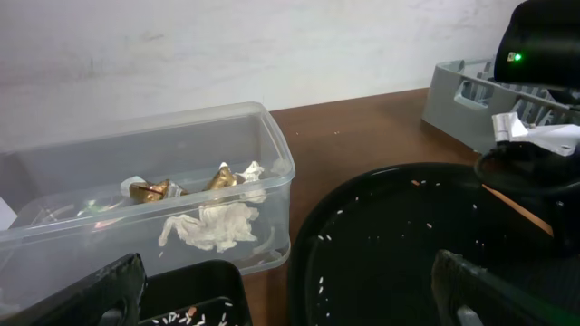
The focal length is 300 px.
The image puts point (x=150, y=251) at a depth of ten inches.
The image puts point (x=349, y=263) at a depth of eleven inches.
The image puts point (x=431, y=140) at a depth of twenty inches.
